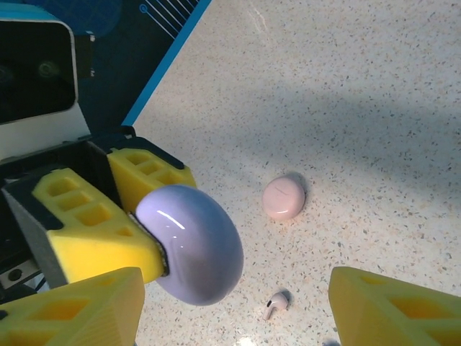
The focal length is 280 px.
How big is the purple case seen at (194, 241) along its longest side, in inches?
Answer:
1.8
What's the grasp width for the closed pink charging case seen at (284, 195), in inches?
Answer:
1.9
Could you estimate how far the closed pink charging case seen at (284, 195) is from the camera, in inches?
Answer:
12.0
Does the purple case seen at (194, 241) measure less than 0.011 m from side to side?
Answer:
No.
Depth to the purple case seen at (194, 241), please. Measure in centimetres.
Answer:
9.4
